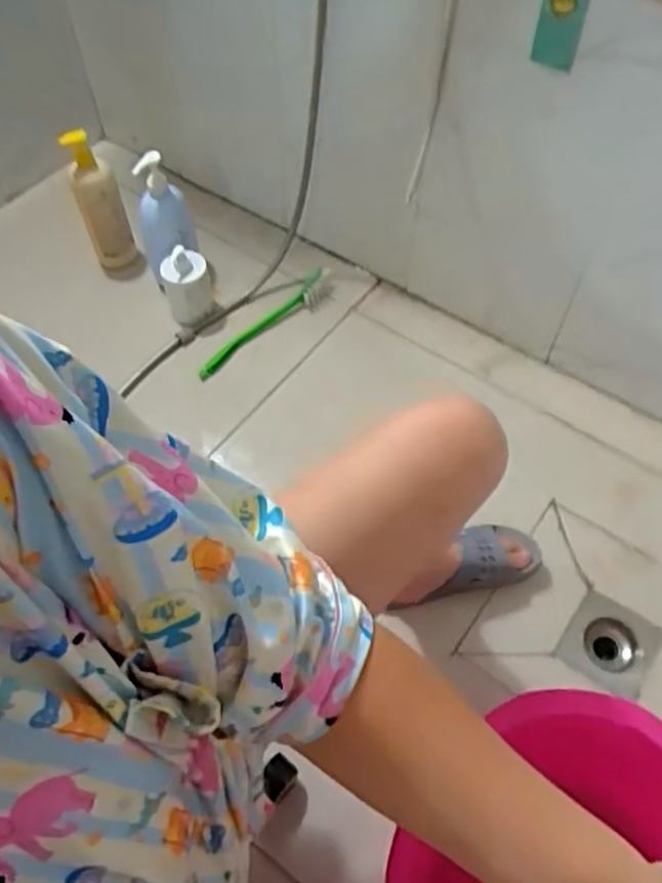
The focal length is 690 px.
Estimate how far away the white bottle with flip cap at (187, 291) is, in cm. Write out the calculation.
Opposite edges: (176, 246), (199, 321)
True size across the line of sight ≈ 14.5 cm
Apparent size = sqrt((199 - 176)^2 + (321 - 246)^2) = 78 px
Distance = focal length * true size / apparent size = 690 * 14.5 / 78 = 128.3 cm
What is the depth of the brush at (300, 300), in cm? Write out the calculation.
Opposite edges: (202, 380), (329, 276)
True size across the line of sight ≈ 31.1 cm
Apparent size = sqrt((329 - 202)^2 + (380 - 276)^2) = 164 px
Distance = focal length * true size / apparent size = 690 * 31.1 / 164 = 130.8 cm
